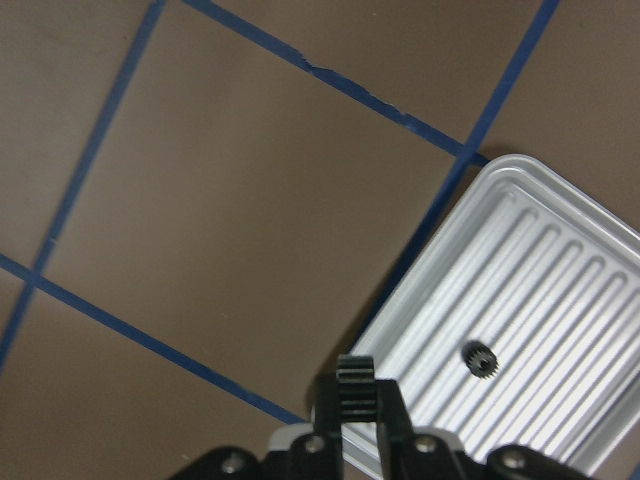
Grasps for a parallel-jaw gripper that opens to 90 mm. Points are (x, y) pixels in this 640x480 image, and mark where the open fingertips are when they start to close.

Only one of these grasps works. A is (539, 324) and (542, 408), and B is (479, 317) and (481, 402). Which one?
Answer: B

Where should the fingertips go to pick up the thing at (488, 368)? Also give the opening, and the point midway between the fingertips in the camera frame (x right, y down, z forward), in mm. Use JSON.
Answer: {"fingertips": [[456, 376], [505, 345]], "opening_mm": 43, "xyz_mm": [118, 90, 346]}

